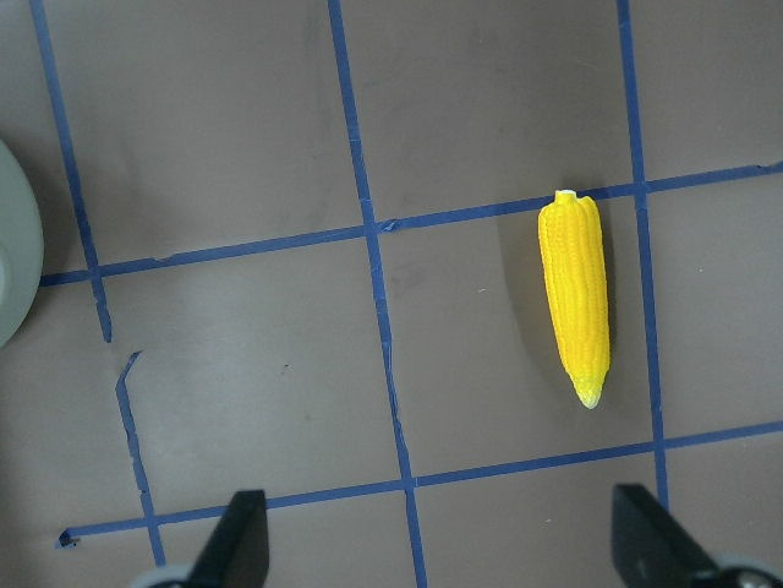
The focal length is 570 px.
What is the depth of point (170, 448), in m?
0.523
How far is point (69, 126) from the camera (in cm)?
47.6
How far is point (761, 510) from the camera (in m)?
0.542
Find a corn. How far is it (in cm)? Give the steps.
Position in the image: (569, 221)
Edge pixels: (565, 190), (586, 405)
Size in the image = √((586 - 565)² + (405 - 190)²) = 216 px
Real size ≈ 18.5 cm
Depth = focal length × real size / size in the image = 570 × 18.5 / 216 = 48.8 cm
